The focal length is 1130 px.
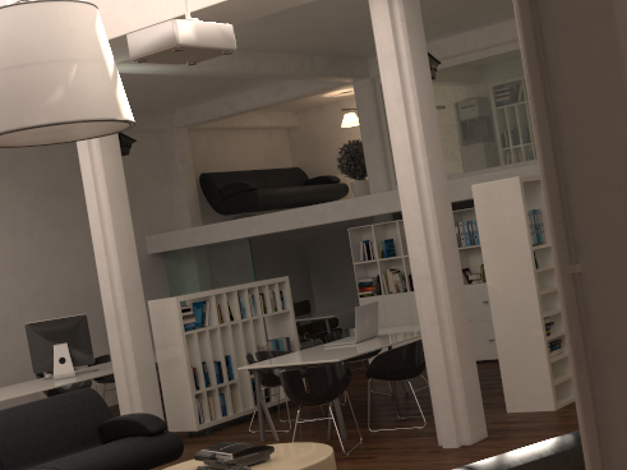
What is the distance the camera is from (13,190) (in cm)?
1973

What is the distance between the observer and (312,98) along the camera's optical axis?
23.7 meters

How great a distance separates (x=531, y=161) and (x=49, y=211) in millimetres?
8482

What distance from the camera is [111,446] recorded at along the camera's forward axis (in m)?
11.6

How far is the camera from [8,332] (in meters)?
19.3

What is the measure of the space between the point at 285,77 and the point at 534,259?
6.61 meters

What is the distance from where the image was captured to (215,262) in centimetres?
2145

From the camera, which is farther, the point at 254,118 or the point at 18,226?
the point at 254,118

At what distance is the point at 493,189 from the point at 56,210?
9.93m

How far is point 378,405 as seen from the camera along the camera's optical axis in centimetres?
1539

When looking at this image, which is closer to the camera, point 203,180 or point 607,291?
point 607,291

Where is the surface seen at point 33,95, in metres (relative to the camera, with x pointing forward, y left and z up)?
(9.80, 2.37, 1.19)

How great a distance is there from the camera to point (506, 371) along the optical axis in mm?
13080

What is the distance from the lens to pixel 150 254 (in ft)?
72.2

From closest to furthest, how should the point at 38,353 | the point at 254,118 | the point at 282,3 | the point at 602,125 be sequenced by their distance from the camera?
the point at 602,125, the point at 282,3, the point at 38,353, the point at 254,118

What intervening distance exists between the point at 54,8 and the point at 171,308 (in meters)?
5.95

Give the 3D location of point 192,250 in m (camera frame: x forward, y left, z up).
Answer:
(21.78, 2.30, -0.31)

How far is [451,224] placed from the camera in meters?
11.8

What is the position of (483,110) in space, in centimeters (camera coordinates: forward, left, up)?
(1845, -278, 204)

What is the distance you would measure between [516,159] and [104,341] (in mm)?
8195

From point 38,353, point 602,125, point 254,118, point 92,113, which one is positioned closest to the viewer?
point 602,125

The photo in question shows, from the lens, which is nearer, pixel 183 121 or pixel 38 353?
pixel 38 353

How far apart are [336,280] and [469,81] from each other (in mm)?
7903
